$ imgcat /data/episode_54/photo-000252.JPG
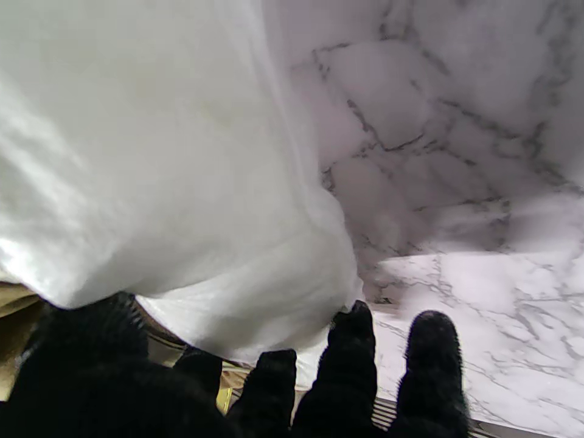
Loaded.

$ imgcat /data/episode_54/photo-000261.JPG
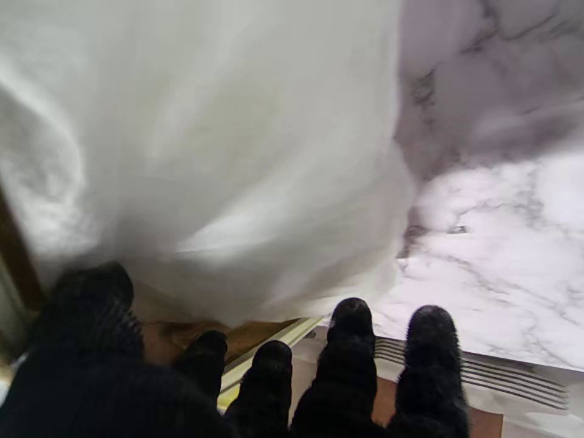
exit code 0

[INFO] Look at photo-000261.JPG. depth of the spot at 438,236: 0.24 m
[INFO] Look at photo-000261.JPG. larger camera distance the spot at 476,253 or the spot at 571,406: The spot at 571,406
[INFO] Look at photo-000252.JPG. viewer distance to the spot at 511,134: 0.11 m
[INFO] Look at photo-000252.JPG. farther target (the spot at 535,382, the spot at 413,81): The spot at 535,382
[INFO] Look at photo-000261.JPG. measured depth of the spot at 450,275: 0.28 m
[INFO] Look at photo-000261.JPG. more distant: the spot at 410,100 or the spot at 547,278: The spot at 547,278
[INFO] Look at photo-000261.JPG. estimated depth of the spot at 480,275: 0.27 m
